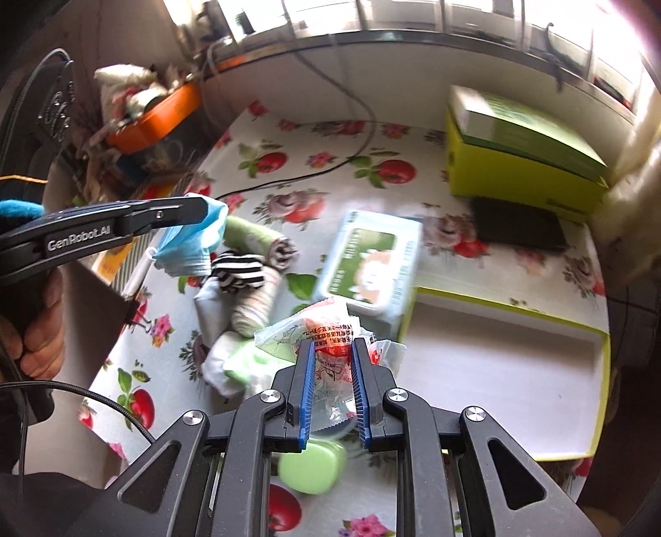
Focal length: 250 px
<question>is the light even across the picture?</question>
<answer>no, the window at the top is blown out</answer>
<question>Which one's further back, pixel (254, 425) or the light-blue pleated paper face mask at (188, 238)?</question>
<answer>the light-blue pleated paper face mask at (188, 238)</answer>
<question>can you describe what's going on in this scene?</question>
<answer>a black gripper with blue-lined fingertips is reaching over a table covered in a fruit and flower print cloth, with a clear plastic packet with red print near its tips. around it are rolled fabrics, a blue face mask, a light-blue box with a picture on it and an empty open tray with a yellow-green edge. a hand holds another gripper at the left, and there's a bright window behind the table.</answer>
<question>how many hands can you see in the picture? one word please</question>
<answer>one</answer>
